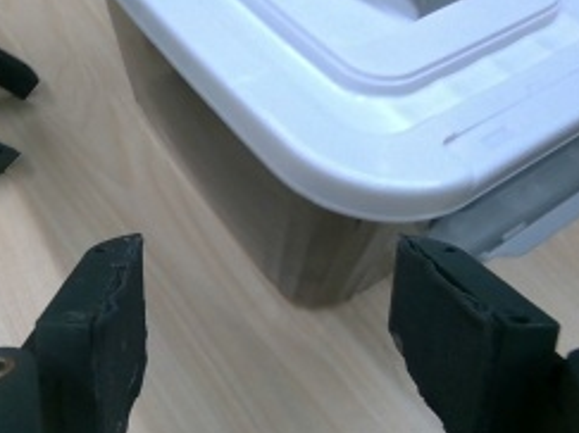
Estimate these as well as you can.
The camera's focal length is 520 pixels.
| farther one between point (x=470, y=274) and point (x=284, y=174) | point (x=284, y=174) |
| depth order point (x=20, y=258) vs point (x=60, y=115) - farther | point (x=60, y=115) |
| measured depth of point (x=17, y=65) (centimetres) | 30 |
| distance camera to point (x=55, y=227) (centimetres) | 27 |
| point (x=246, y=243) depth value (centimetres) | 27 |
